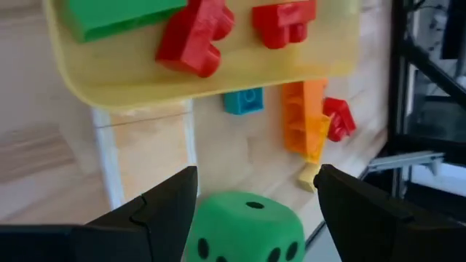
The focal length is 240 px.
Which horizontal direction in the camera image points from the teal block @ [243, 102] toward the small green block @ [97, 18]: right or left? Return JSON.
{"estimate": "left"}
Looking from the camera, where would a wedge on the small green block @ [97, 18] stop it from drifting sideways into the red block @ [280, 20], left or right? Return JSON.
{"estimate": "right"}
